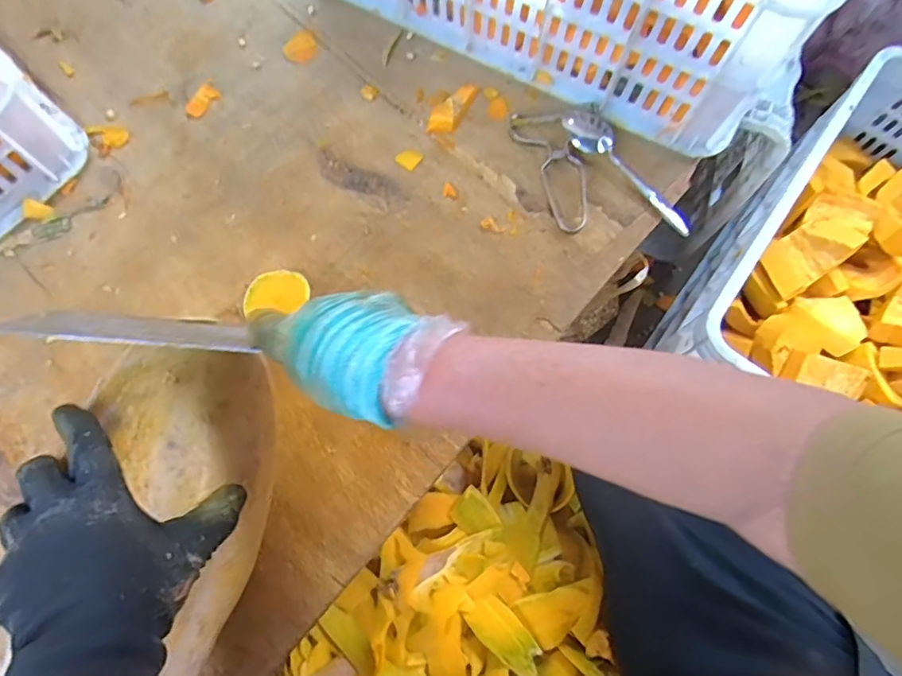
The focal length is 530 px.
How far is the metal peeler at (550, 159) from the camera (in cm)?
53.3
